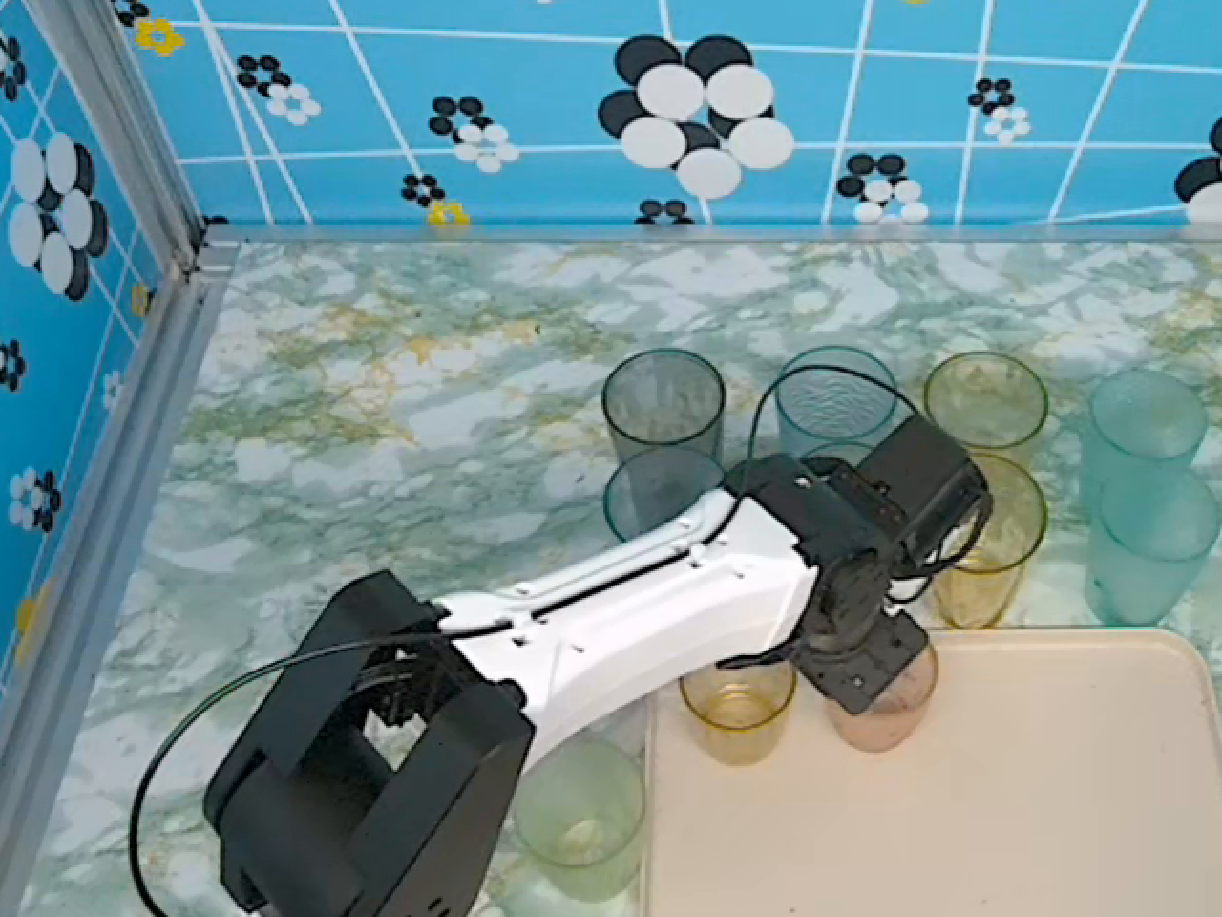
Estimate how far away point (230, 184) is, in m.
1.231
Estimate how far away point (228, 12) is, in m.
1.101
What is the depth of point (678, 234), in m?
1.264
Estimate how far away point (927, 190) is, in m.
1.244
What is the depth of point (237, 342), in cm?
116.3
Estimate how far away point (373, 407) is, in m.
1.120
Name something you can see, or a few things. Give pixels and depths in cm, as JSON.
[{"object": "tall grey tumbler", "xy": [686, 398], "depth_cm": 96.5}]
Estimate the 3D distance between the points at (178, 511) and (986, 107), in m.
0.716
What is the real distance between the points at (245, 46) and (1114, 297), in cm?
74.0
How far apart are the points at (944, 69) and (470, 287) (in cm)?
43.5
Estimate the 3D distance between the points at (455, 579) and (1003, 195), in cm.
57.8
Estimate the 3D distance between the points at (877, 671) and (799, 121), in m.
0.535
